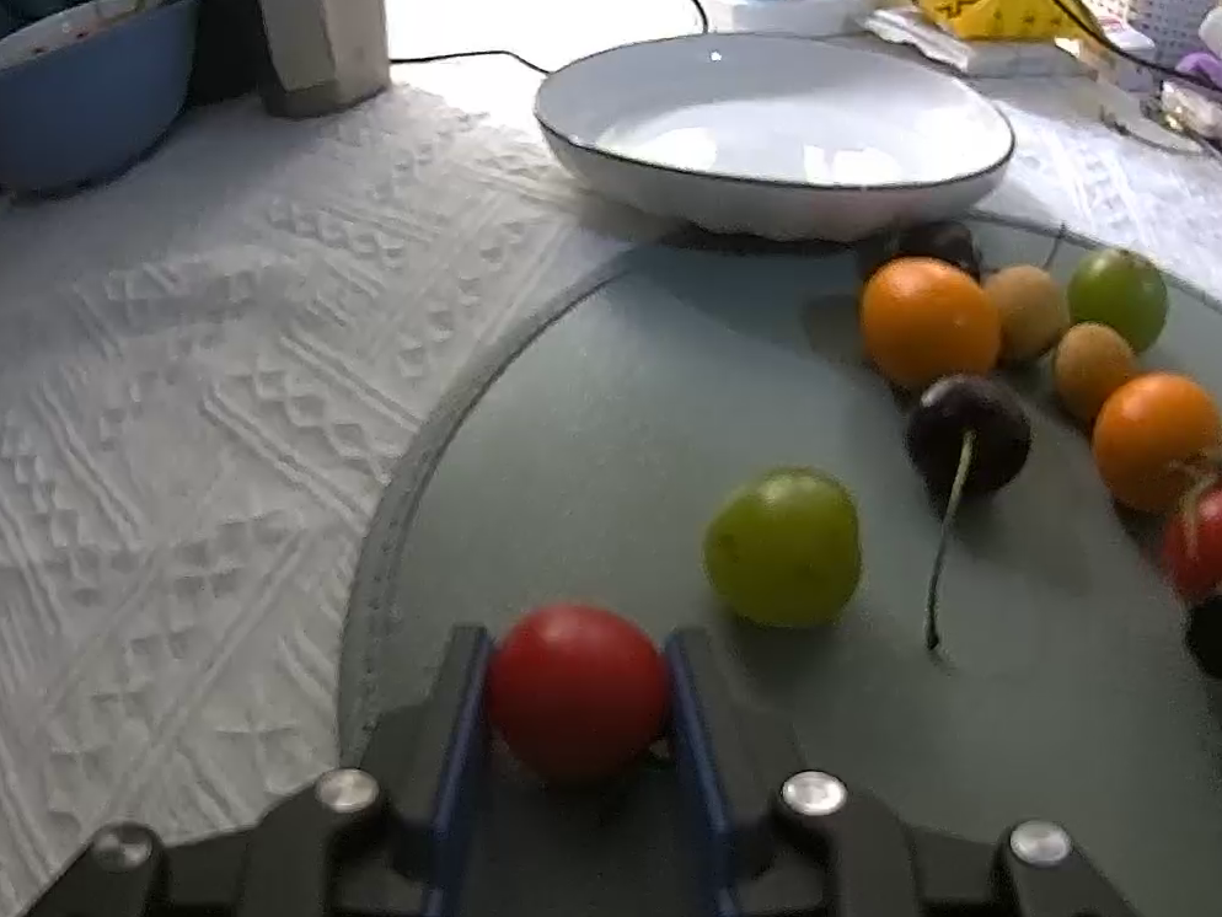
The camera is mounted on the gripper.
> Point to a grey-green round mat, then give the depth in centimeters.
(604, 409), 18 cm
> Do you know how wide the round green fruit seen at (782, 547) is? [centimeters] A rough figure will do. Leave out the unit.
3
> Locate a small round red tomato and estimate the distance from the camera (centimeters).
(575, 692), 10 cm
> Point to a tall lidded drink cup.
No tall lidded drink cup visible
> Give the pixel coordinates of the white textured cloth.
(87, 409)
